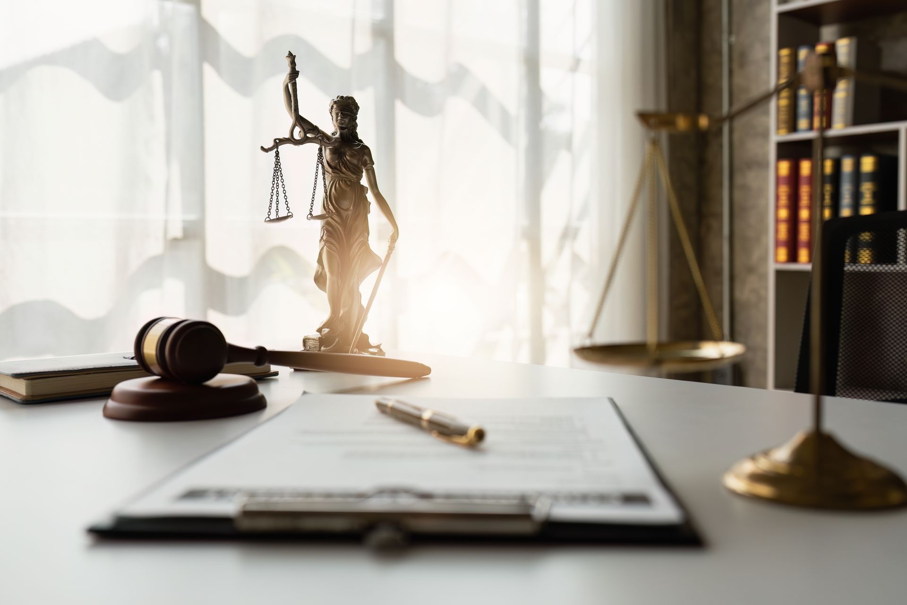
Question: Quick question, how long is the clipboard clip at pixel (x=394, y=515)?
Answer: approx. 0.118 meters

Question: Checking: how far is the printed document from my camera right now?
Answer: approx. 0.490 meters

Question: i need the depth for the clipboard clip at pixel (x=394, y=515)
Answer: approx. 0.432 meters

